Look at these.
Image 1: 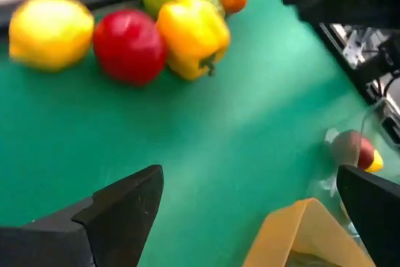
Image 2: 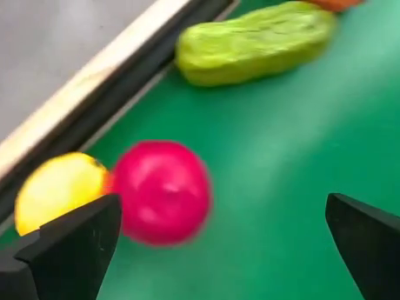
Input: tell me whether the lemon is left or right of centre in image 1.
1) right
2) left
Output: 2)
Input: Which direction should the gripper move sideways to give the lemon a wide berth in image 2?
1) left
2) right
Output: 2)
